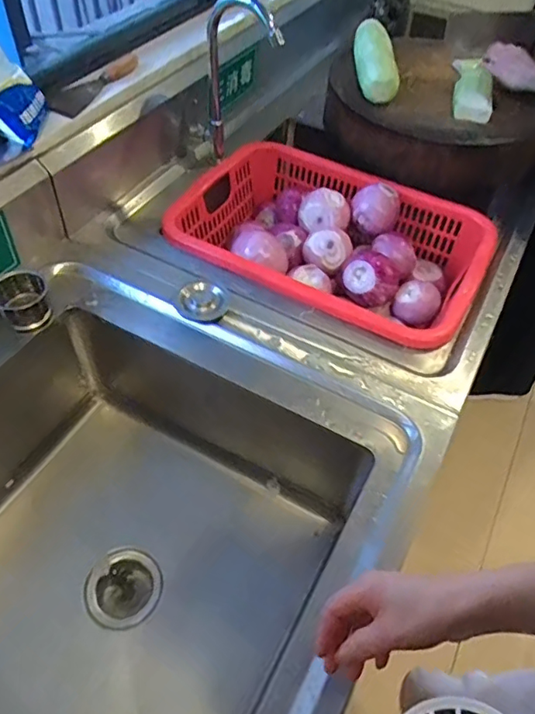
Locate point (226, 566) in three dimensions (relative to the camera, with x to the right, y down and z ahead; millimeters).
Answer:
(-63, 315, 824)

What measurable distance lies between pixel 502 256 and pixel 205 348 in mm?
504

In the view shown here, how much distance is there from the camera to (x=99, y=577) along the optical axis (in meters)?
0.77

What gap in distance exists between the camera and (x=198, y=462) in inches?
35.41

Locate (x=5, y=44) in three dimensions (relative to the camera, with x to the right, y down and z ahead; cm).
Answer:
(-39.8, -47.4, 83.0)

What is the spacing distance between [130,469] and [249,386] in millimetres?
285

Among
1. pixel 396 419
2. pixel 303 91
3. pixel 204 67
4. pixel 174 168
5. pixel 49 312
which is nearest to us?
pixel 396 419

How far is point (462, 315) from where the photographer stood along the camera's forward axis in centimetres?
82.1

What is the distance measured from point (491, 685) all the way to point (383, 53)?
981 mm

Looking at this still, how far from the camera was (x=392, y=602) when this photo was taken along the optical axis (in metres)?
0.43

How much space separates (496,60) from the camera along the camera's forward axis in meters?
1.03

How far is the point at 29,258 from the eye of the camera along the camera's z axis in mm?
829

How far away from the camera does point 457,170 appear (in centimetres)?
104.2

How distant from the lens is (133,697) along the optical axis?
0.71 m

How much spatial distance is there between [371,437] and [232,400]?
8.22 inches

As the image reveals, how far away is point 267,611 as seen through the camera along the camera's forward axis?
2.607 feet

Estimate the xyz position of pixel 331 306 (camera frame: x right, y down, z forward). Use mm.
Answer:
(96, -75, 818)

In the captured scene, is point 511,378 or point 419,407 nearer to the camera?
point 419,407

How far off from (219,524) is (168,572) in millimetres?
102

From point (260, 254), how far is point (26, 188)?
35.5cm

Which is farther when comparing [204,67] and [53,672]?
[204,67]

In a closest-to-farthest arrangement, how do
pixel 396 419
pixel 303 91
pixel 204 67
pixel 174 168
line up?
1. pixel 396 419
2. pixel 204 67
3. pixel 174 168
4. pixel 303 91

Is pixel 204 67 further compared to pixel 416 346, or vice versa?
pixel 204 67
